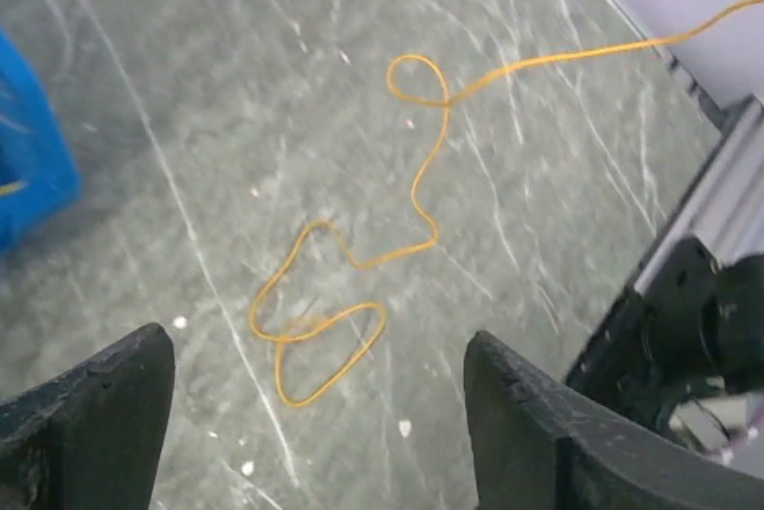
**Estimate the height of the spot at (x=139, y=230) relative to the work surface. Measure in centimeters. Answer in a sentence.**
Its height is 0.0 centimeters.

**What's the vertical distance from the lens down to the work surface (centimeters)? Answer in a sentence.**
The camera is at 42.5 centimeters.

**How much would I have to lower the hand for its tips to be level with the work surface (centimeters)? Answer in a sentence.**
I'd estimate 28.5 centimeters.

